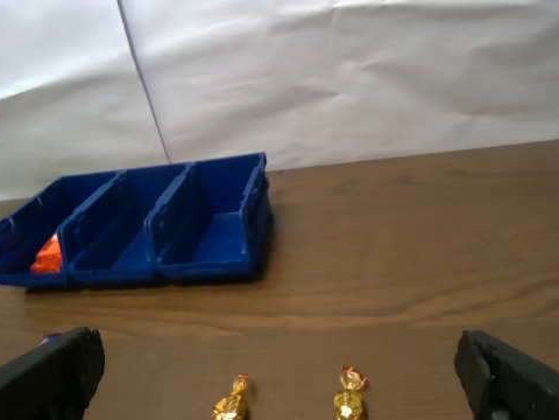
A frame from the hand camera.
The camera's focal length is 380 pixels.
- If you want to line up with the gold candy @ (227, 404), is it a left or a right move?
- Left.
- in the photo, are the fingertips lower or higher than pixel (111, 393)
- Higher.
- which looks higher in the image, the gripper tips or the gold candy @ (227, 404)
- The gripper tips.
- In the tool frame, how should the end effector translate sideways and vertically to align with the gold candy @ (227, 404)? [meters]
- 0.041 m to the left / 0.166 m down.
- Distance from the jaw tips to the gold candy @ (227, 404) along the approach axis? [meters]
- 0.095 m.
